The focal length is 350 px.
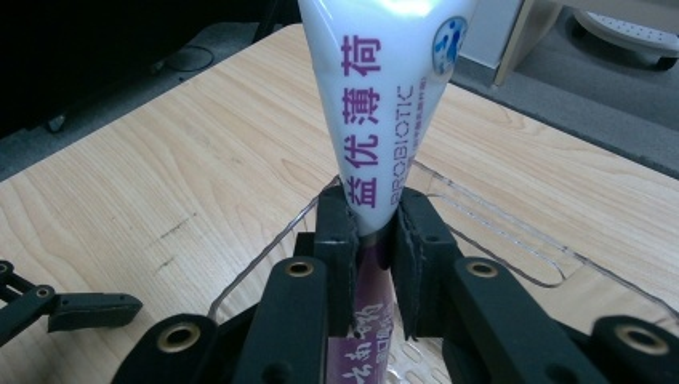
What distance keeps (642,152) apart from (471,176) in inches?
46.31

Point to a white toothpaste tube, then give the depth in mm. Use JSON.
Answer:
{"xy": [385, 120], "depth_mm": 72}

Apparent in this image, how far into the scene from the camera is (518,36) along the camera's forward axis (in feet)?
3.770

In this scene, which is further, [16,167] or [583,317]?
[16,167]

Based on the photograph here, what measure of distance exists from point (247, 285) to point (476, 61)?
1.413 metres

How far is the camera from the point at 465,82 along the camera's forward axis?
1.318 metres

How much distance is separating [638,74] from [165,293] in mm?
1754

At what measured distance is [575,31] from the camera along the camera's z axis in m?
1.529

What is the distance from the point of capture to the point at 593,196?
0.263 m

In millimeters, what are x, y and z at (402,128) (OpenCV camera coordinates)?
(14, -13, 74)

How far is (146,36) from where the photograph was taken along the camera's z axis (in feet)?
4.102

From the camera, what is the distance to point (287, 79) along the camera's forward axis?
0.360 metres

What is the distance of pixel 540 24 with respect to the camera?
1304 mm

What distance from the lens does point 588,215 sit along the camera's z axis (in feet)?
0.831

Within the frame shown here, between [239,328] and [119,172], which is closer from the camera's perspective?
[239,328]

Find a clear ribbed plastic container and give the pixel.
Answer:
(498, 232)

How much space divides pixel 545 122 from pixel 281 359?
4.527ft

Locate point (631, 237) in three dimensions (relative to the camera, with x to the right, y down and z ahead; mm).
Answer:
(205, 32, 241)

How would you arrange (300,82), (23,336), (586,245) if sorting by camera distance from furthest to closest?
(300,82)
(586,245)
(23,336)
